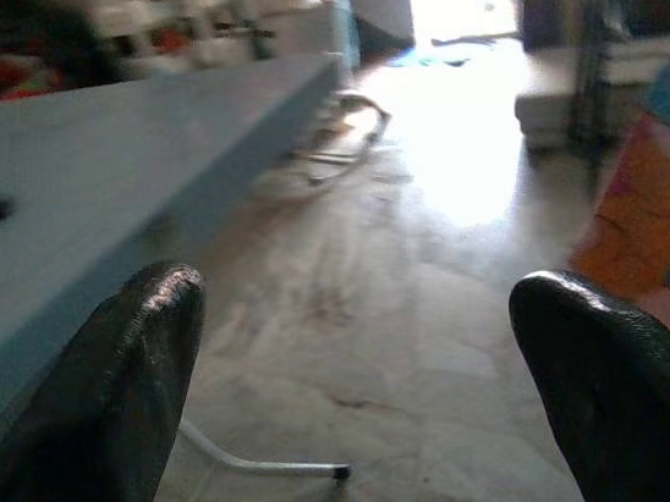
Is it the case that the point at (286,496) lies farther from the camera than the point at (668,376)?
yes
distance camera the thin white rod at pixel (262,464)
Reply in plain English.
The range from the camera to the thin white rod at pixel (262,464) is 0.866 m.
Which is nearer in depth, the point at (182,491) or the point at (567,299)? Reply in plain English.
In the comparison between the point at (182,491) and the point at (567,299), the closer to the camera is the point at (567,299).
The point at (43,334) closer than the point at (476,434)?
yes
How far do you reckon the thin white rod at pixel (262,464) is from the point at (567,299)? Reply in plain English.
The Euclidean distance from the thin white rod at pixel (262,464) to the point at (567,299) measures 0.882 m.
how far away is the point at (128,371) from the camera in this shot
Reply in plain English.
The estimated depth of the point at (128,371) from the camera is 0.064 m.
